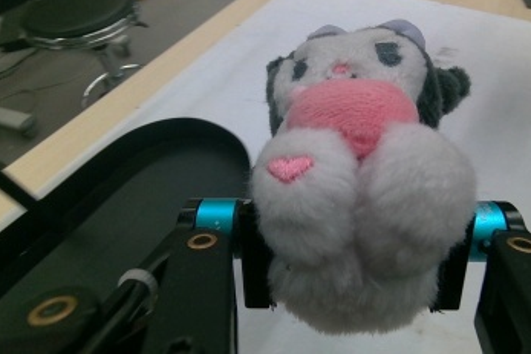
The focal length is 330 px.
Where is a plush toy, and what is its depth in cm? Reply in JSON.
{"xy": [364, 181], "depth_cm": 6.6}
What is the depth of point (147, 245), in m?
0.277
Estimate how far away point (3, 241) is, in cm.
25.7
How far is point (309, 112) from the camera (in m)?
0.075
